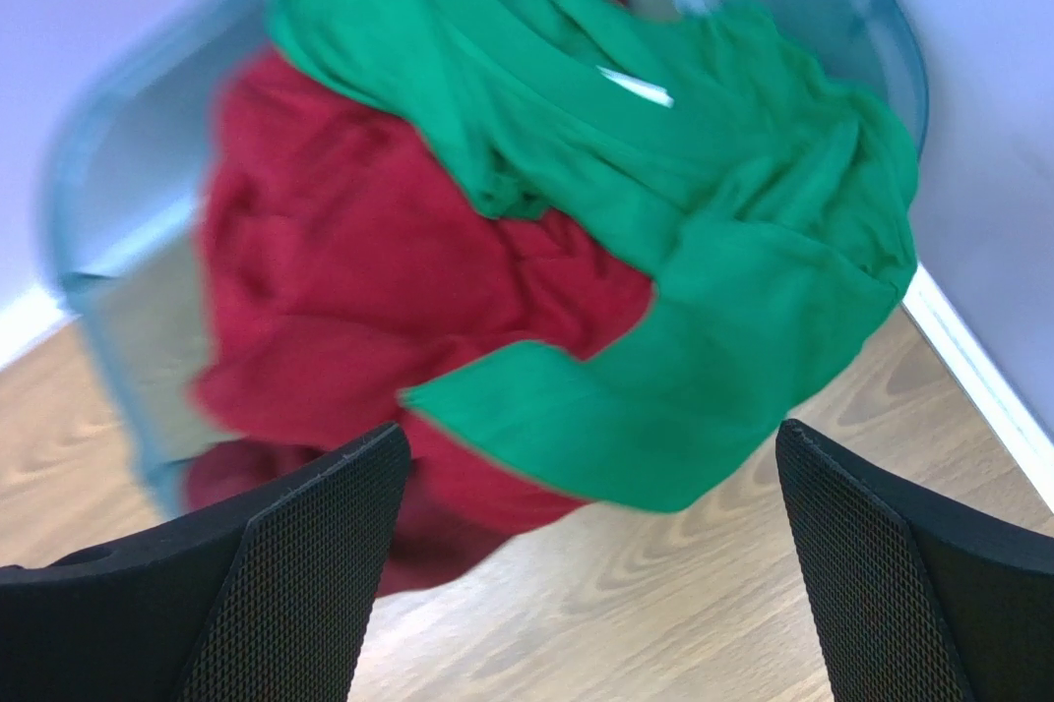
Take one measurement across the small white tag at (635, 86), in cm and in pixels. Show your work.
Actual size ≈ 3.1 cm
Edges: (602, 74), (673, 100)
Apparent size = sqrt((673 - 602)^2 + (100 - 74)^2) = 76 px
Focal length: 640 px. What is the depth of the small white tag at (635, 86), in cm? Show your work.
Depth = focal length * actual size / apparent size = 640 * 3.1 / 76 = 26.1 cm
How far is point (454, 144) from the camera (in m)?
0.259
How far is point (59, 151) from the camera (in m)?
0.288
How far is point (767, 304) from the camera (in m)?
0.218
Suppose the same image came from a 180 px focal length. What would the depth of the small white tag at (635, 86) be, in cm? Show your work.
Depth = focal length * actual size / apparent size = 180 * 3.1 / 76 = 7.3 cm
